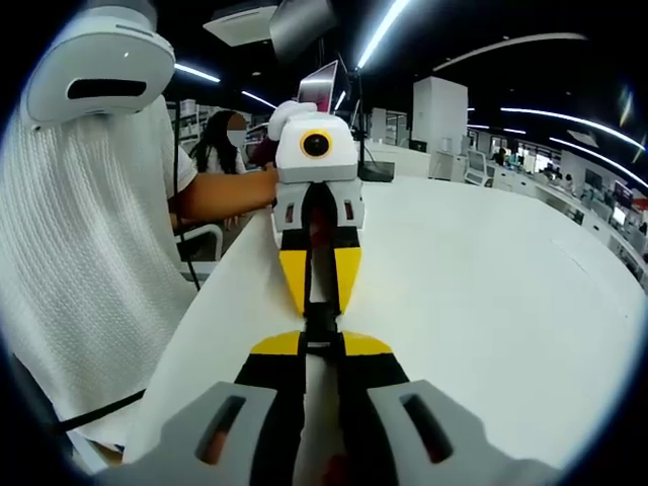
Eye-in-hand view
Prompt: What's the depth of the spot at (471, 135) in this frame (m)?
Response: Roughly 4.448 m.

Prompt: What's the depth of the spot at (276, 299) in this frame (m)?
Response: Roughly 0.166 m.

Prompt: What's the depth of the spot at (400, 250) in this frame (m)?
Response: Roughly 0.232 m.

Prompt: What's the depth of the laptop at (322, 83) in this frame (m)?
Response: Roughly 0.687 m.

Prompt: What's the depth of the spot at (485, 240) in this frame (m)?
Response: Roughly 0.253 m.

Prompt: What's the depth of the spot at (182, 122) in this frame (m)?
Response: Roughly 4.095 m.

